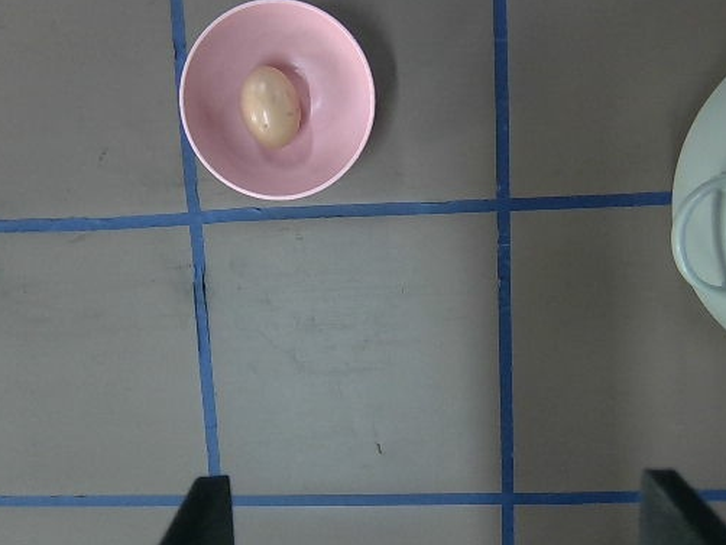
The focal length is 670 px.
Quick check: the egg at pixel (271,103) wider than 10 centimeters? no
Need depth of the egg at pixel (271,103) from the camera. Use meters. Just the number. 0.473
